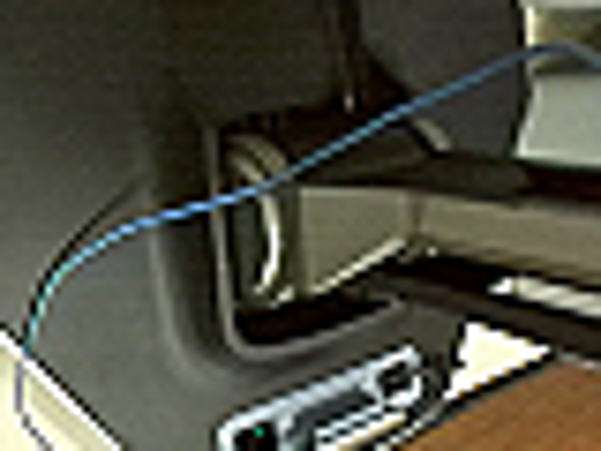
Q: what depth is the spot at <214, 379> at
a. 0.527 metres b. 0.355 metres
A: a.
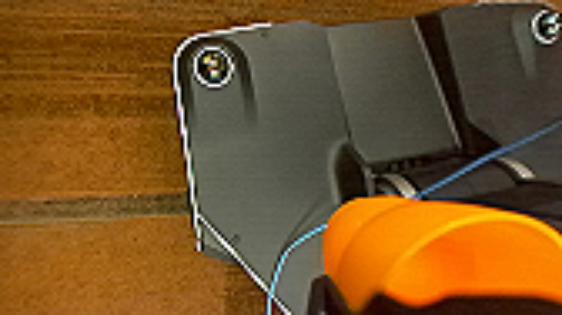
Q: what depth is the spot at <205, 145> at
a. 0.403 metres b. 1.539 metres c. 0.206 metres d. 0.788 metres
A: a.
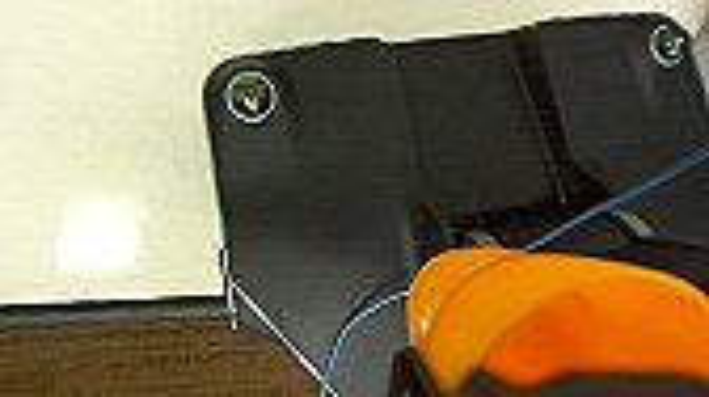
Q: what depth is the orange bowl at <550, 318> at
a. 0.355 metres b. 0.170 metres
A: b.
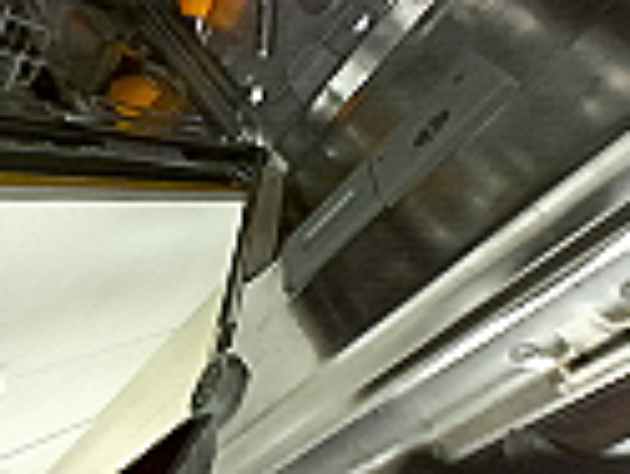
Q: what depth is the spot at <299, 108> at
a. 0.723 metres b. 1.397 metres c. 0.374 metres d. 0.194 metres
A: a.
